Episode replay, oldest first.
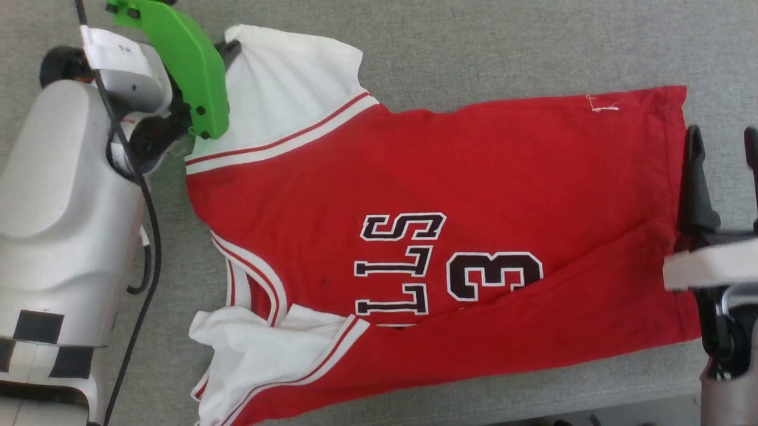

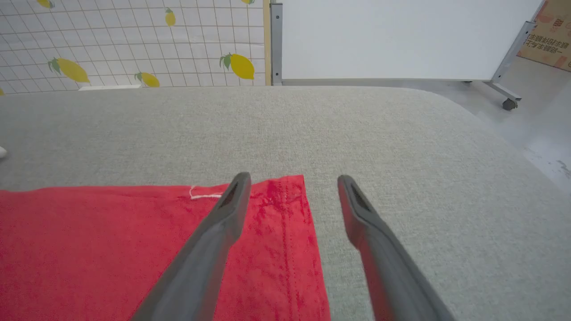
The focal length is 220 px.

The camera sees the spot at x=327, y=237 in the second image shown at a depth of 15.5 cm.
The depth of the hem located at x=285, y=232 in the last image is 15.3 cm.
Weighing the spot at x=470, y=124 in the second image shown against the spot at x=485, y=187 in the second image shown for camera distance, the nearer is the spot at x=485, y=187 in the second image shown.
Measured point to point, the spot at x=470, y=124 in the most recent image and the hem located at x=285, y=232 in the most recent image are 31.8 cm apart.
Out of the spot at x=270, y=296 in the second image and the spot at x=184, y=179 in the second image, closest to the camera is the spot at x=270, y=296 in the second image.
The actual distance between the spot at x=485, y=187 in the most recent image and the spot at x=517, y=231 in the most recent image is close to 4.6 cm.
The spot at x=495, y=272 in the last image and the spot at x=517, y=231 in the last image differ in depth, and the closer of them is the spot at x=495, y=272 in the last image.
